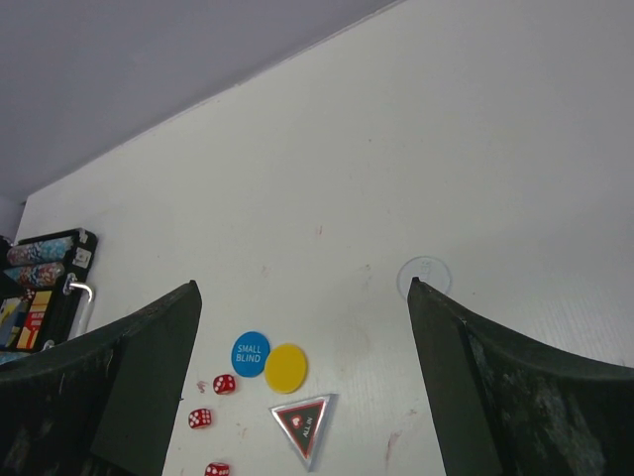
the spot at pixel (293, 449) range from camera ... 15in
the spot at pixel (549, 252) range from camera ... 13in
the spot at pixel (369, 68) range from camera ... 21in
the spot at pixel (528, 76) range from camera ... 16in
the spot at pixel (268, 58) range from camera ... 25in
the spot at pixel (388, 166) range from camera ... 18in
